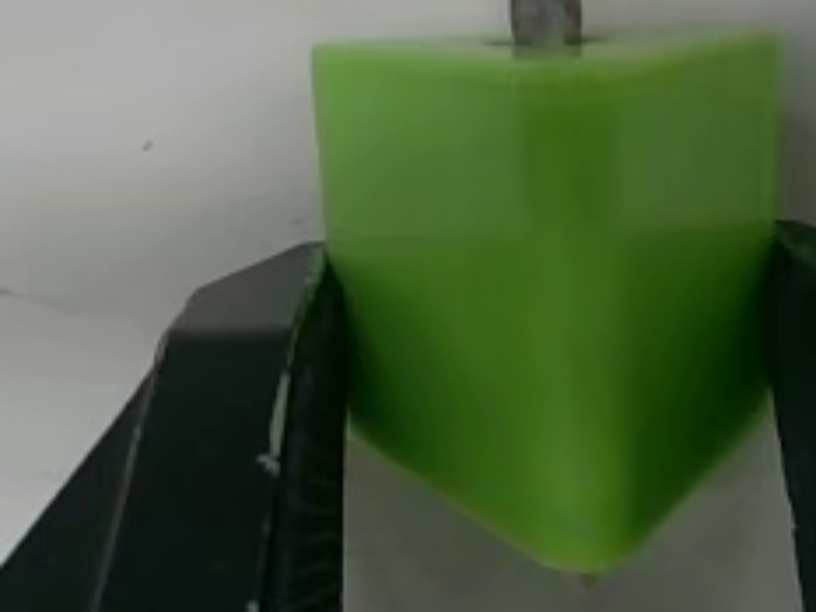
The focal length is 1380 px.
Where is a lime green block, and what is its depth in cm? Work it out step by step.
Pixel: (551, 278)
Opposite edges: (546, 57), (565, 567)
Span in the image = √((565 − 546)² + (567 − 57)²) = 510 px
Actual span ≈ 3.1 cm
Depth = focal length × actual span / span in the image = 1380 × 3.1 / 510 = 8.4 cm
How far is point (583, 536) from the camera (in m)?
0.083
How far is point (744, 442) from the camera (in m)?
0.098
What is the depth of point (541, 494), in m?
0.083
